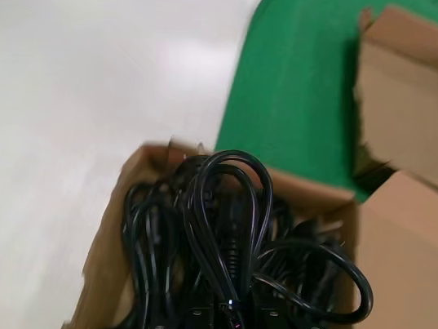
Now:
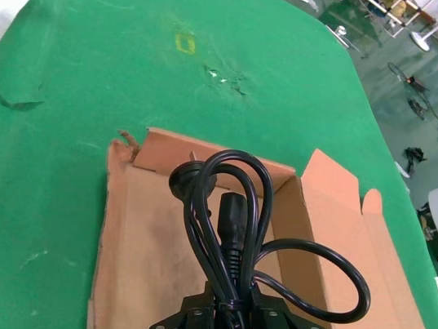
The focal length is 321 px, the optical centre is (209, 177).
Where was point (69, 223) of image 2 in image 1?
[327, 61]
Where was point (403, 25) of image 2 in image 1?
out of view
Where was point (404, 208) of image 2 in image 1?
out of view
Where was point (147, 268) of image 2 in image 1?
[371, 96]
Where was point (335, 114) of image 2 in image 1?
out of view
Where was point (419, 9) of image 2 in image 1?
out of view
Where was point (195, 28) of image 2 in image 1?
out of view
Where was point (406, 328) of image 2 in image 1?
out of view
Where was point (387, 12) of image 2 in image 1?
out of view
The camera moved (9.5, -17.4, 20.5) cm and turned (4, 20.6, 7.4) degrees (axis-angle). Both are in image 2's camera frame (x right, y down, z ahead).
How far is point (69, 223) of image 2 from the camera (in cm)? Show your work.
Match in image 1: (327, 61)
Lens distortion: small
Corrected for the turn = (327, 61) rotated by (-4, -20.6, -7.4) degrees = (193, 85)
Disparity in y = 85 - 223 = -138 px
Pixels from centre = 85 - 177 = -92 px
Depth = (focal length * move down - pixels from centre * move ahead) / disparity = (321 * (-17.4) - (-92) * 20.5) / (-138) = (-5585.4 - (-1886)) / (-138) = -3699.4 / (-138) = 26.8 cm
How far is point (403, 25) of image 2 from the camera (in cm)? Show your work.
Match in image 1: out of view, so can't triangulate
Estimated depth: about 404.0 cm
